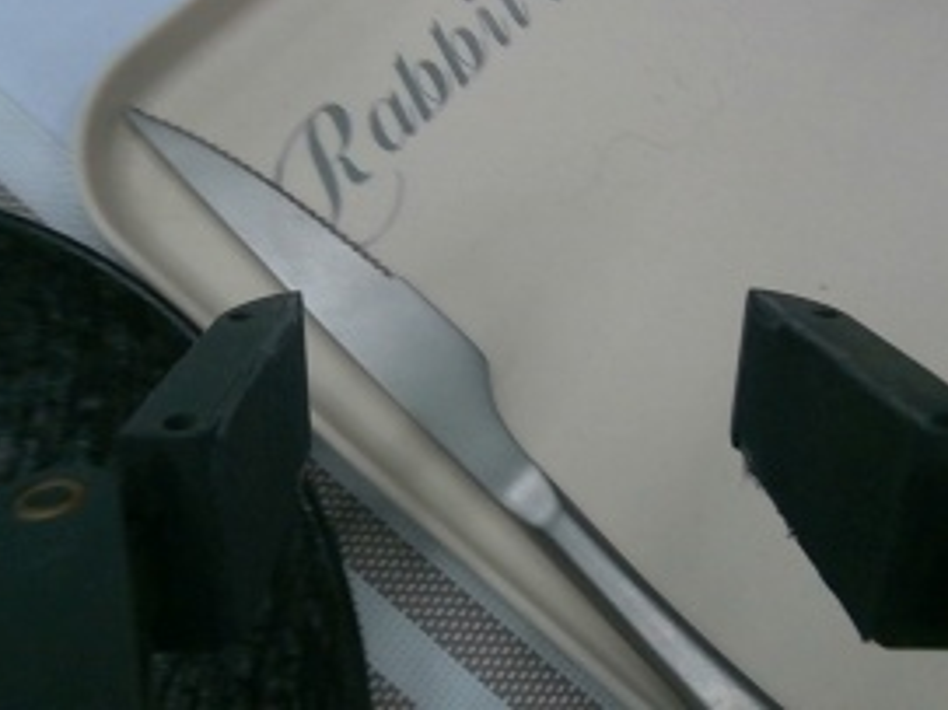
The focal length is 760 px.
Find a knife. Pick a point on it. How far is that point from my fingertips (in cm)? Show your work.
Where the fingertips would meet: at (526, 341), depth ≈ 11.4 cm
Knife: at (397, 334), depth ≈ 16.7 cm
Forward = object depth - fingertip depth = 16.7 - 11.4 = 5.3 cm
Right of the fingertips ≈ -2.4 cm
Down from the fingertips ≈ 0.2 cm
Straight-line distance = √(forward² + right² + down²) = √(5.3² + (-2.4)² + 0.2²) = 5.8 cm
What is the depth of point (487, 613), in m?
0.154
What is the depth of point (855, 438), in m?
0.079
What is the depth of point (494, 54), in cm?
19.1
